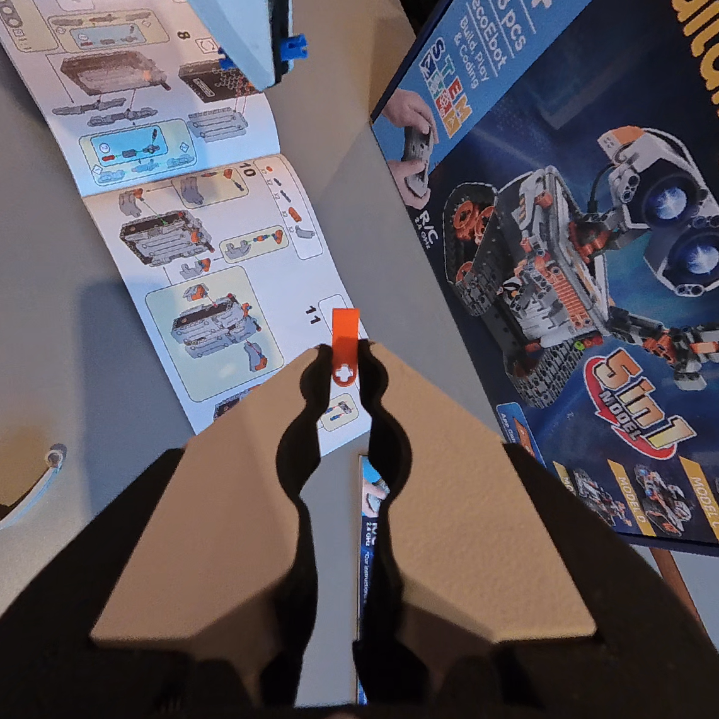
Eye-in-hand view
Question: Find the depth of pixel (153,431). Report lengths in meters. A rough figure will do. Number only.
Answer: 0.27

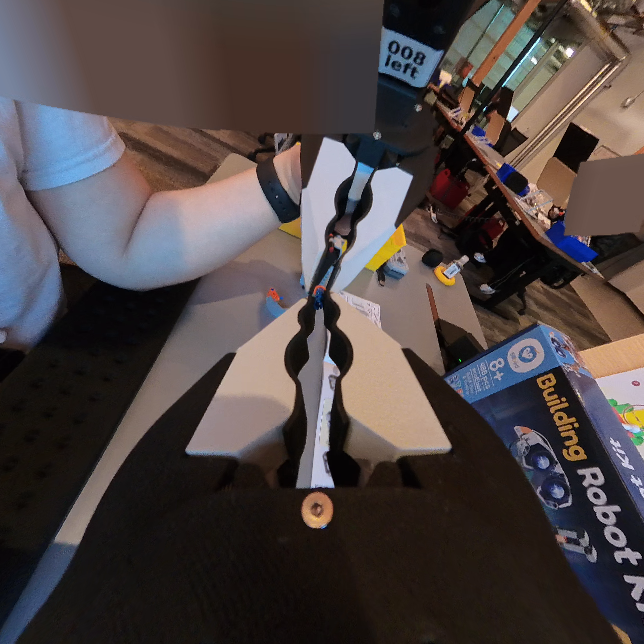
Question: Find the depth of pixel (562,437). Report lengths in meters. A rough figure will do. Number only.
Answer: 0.27

